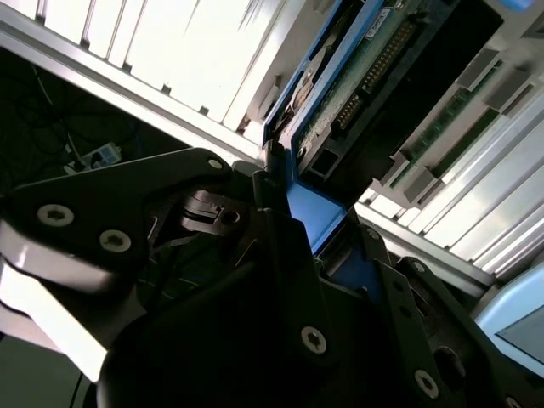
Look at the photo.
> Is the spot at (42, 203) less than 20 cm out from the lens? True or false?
true
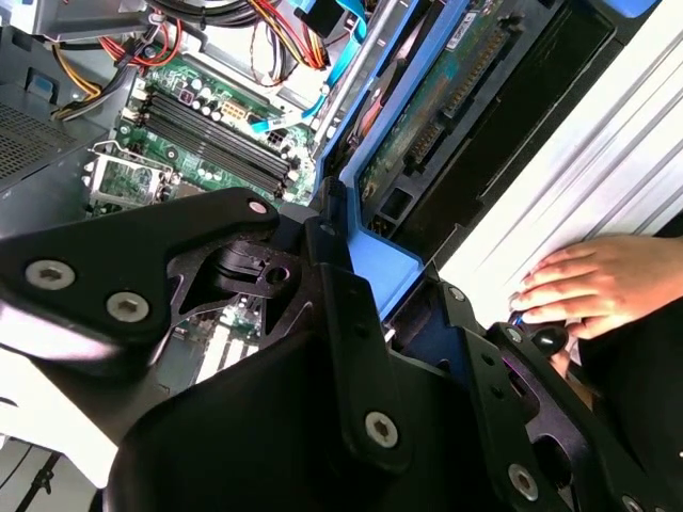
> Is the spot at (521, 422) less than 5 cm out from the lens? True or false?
false
